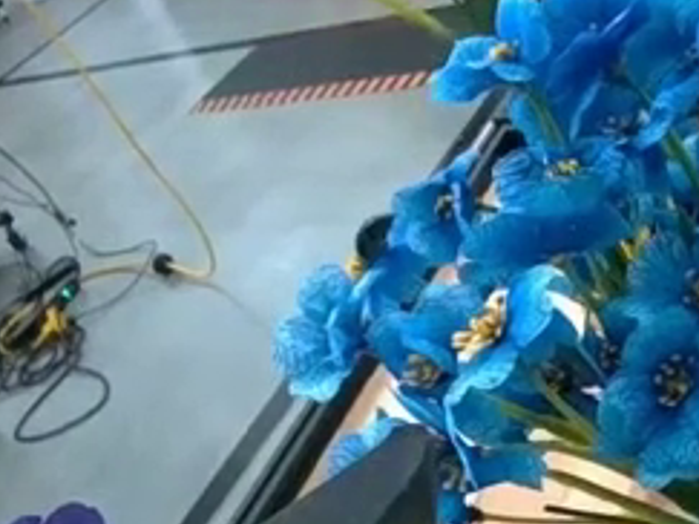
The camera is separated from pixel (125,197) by 350.8 centimetres.
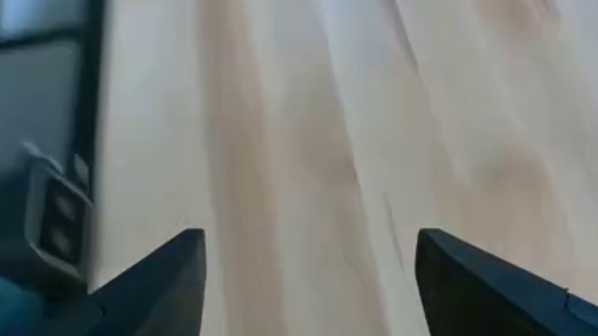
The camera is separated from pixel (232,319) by 23.6 centimetres.
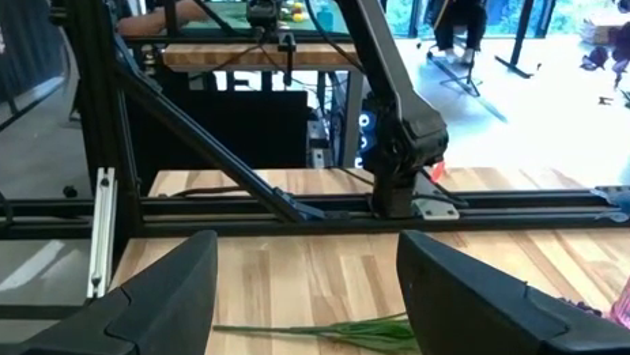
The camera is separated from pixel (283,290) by 50.5 centimetres.
